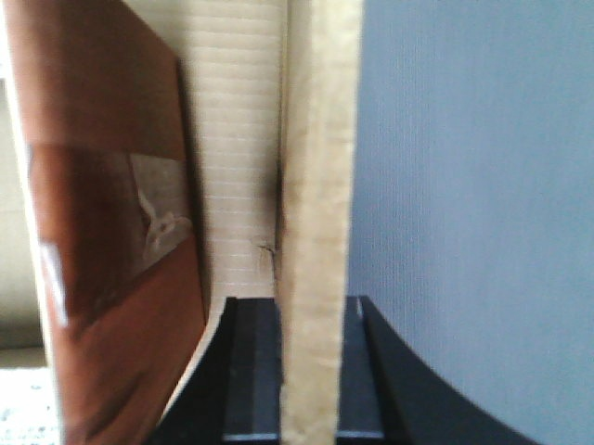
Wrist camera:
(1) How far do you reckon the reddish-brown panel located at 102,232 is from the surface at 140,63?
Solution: 5.7 cm.
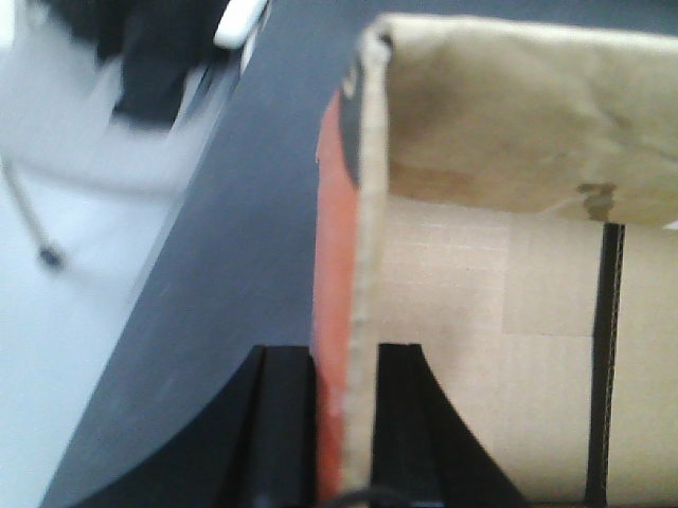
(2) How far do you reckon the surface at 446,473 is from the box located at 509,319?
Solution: 22.2 cm.
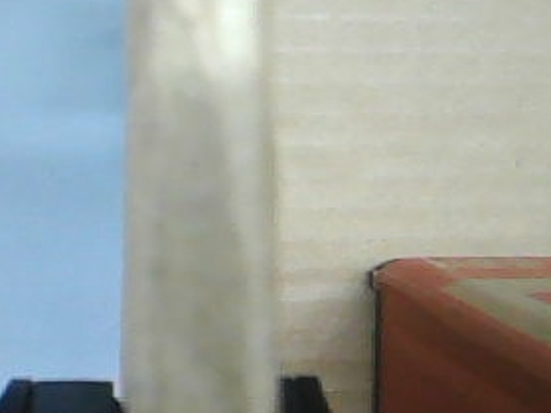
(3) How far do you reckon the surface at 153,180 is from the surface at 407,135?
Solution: 19.2 cm.
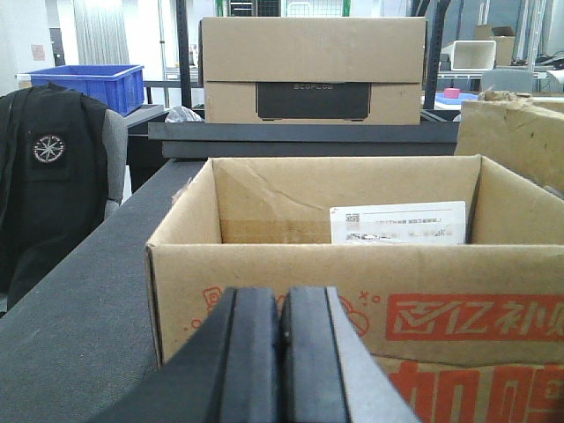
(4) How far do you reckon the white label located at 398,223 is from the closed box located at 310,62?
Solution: 66.9 cm.
